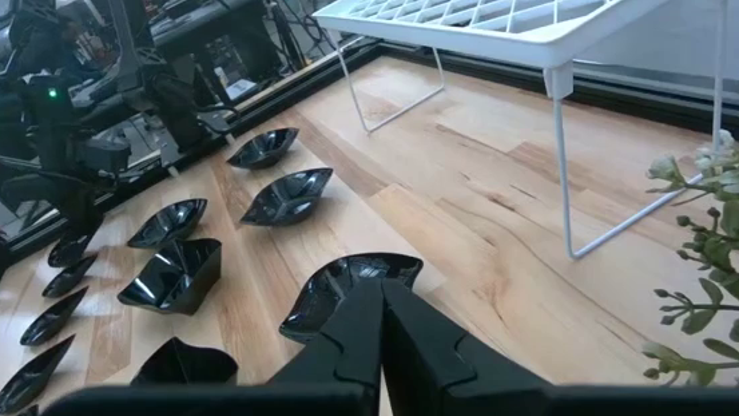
Prompt: Where does the thin glossy black plate located at (286, 201) sit laterally compared with the fingertips?
(A) 0.068 m right (B) 0.068 m left
Response: (B) 0.068 m left

Prompt: Please state the horizontal and vertical adjustment that aligns the gripper's axis with the white lattice rack located at (523, 20).
(A) 0.096 m right, 0.077 m down (B) 0.096 m right, 0.077 m up (C) 0.096 m left, 0.077 m up (D) 0.096 m left, 0.077 m down
Response: (B) 0.096 m right, 0.077 m up

Prompt: Would the white lattice rack located at (523, 20) remain out ahead of the end effector after it moves 0.09 m forward?
(A) Yes (B) No
Response: (A) Yes

